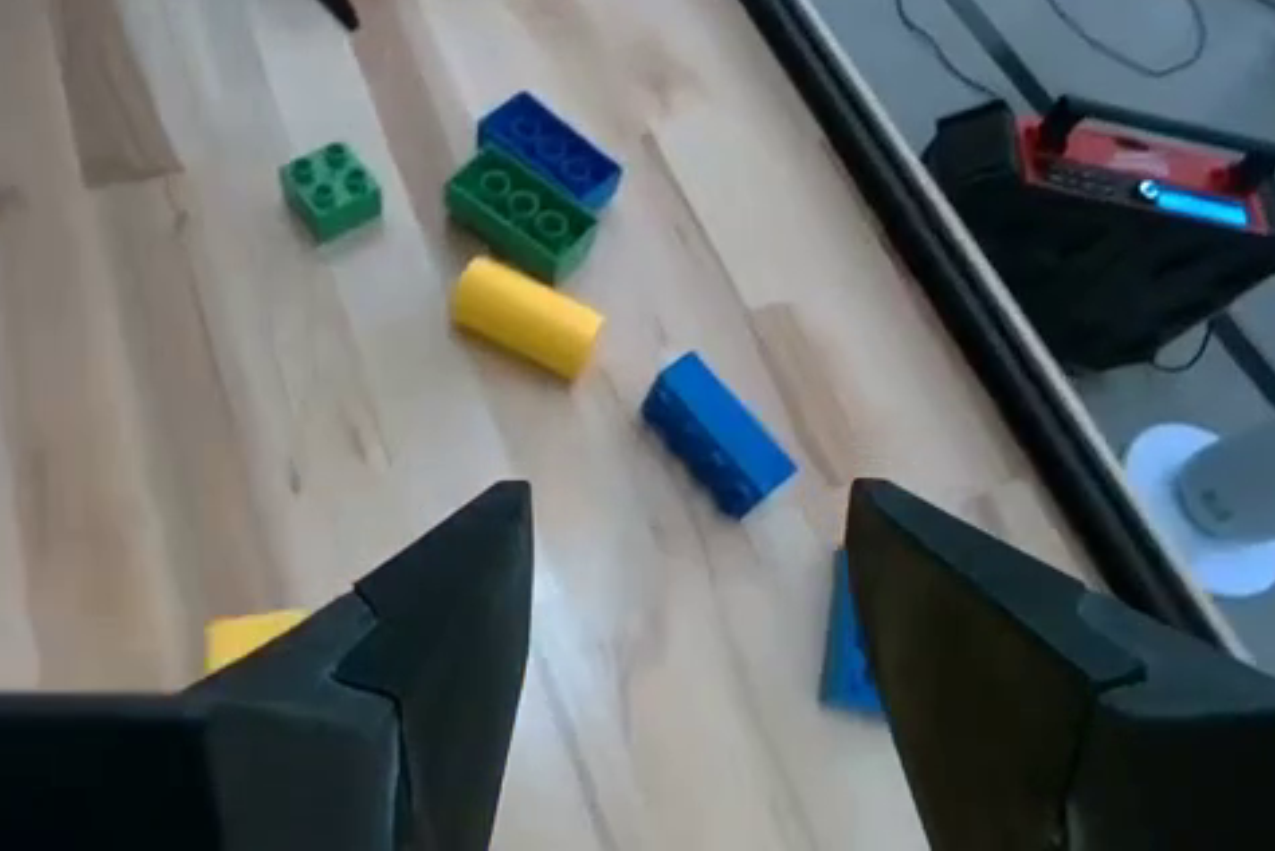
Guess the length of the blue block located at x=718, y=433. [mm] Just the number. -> 64
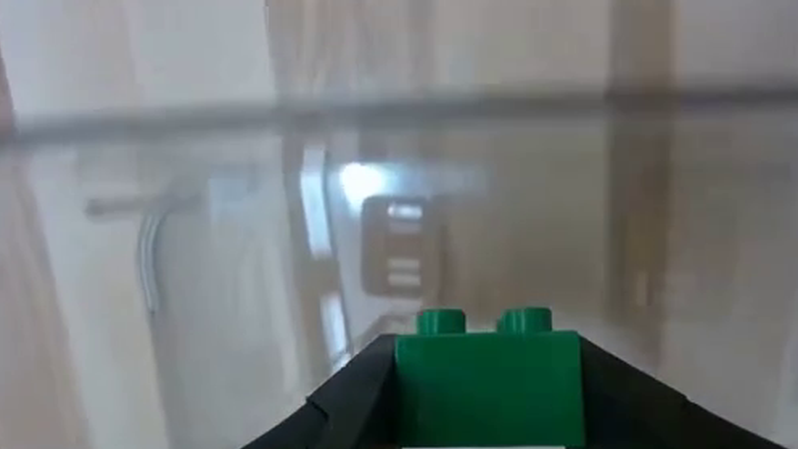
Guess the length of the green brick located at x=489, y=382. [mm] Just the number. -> 31
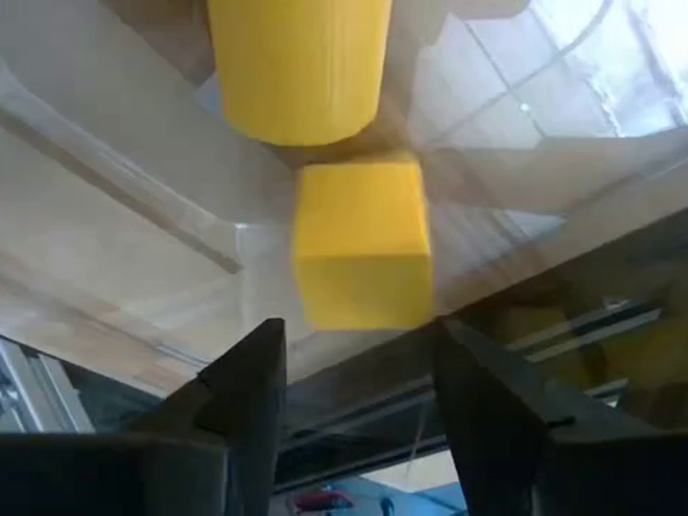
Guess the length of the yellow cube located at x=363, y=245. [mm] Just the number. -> 43
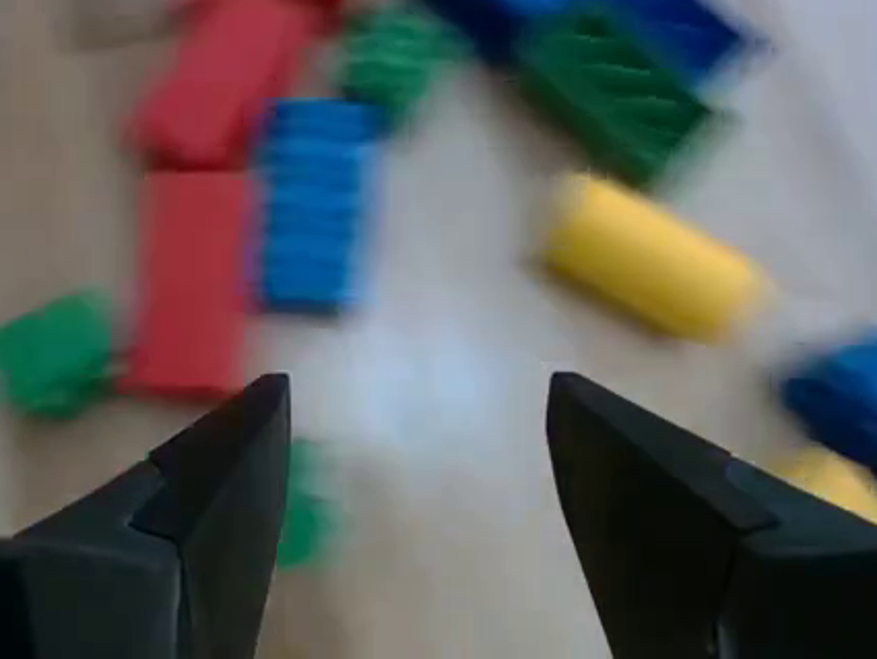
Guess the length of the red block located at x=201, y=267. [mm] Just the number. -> 61
